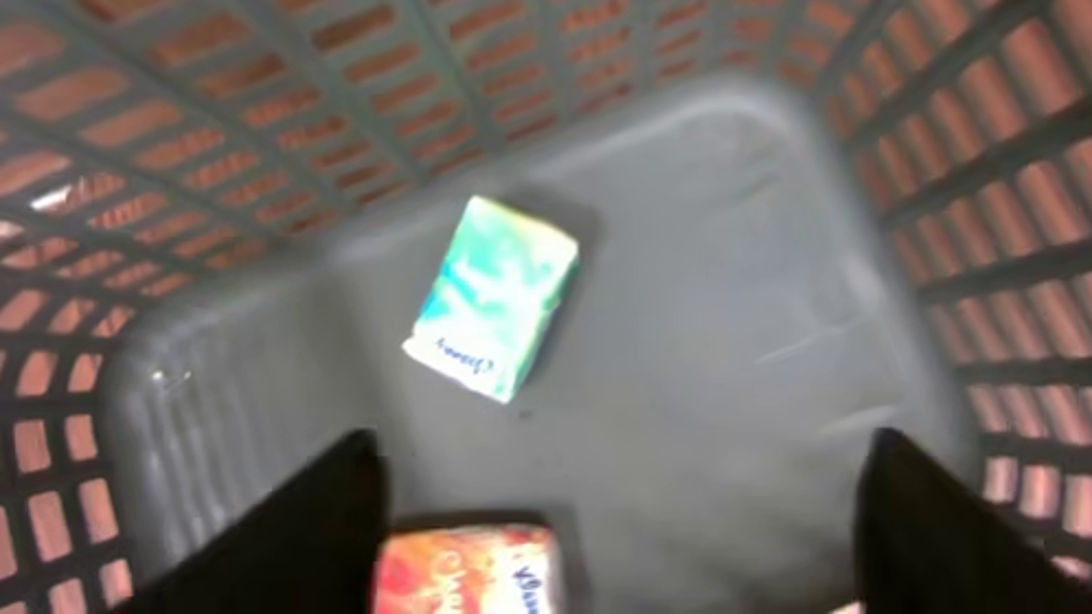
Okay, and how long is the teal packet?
0.076 m

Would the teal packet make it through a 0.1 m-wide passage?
Yes

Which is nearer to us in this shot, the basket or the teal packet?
The basket

